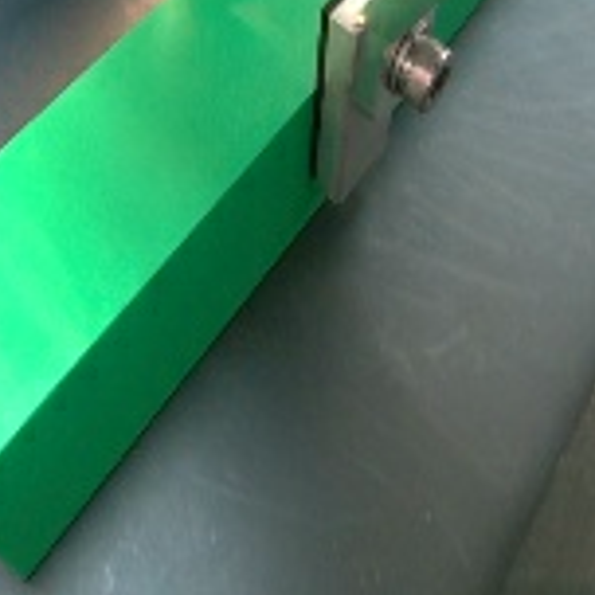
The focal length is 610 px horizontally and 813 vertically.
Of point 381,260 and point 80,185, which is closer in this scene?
point 80,185

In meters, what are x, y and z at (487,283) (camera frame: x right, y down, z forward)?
(0.045, -0.003, 0.150)

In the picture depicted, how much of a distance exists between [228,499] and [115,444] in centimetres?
2.7

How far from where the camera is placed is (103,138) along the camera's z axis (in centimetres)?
12.5

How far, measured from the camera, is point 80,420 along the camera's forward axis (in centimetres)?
11.8

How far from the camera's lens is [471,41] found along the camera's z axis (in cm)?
17.9

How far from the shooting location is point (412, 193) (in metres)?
0.158

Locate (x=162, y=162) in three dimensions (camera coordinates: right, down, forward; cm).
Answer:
(-2.8, -2.1, 12.4)

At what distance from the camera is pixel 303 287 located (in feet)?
0.479

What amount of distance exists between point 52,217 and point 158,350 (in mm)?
31

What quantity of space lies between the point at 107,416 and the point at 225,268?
35mm

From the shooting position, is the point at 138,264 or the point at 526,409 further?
the point at 526,409

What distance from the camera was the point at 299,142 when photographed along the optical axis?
0.453 feet

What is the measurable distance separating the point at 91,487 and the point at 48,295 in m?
0.034

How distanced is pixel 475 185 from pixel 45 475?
0.375 feet

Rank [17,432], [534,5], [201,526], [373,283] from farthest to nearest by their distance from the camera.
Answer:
[534,5], [373,283], [201,526], [17,432]

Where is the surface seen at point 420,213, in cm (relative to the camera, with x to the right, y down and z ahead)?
(3.1, -1.6, 15.6)

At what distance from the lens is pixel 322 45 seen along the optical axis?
0.126 m

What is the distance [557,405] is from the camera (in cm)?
14.0

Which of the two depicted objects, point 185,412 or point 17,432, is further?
point 185,412

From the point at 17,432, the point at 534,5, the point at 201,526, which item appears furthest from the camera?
the point at 534,5

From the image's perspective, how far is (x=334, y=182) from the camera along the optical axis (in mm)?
144

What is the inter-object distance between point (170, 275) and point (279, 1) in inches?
2.34
